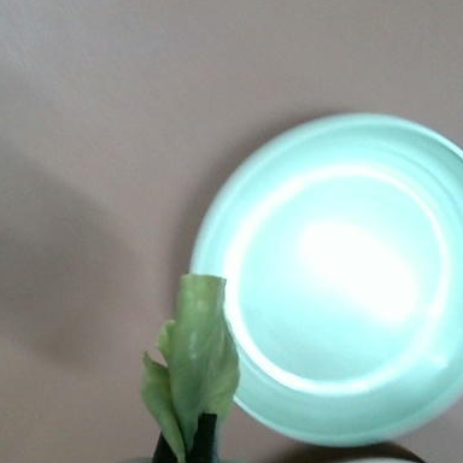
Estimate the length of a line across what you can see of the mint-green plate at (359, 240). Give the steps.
True size ~ 19.7 cm
Opposite edges: (308, 124), (413, 428)
Size in the image = sqrt((413 - 308)**2 + (428 - 124)**2) = 322 px
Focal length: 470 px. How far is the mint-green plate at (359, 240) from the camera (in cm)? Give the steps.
Depth = focal length * true size / size in the image = 470 * 19.7 / 322 = 28.8 cm
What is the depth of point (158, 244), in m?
0.283
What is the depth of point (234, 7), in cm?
26.0
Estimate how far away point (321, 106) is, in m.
0.277
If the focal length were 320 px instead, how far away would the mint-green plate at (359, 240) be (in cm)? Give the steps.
Depth = focal length * true size / size in the image = 320 * 19.7 / 322 = 19.6 cm
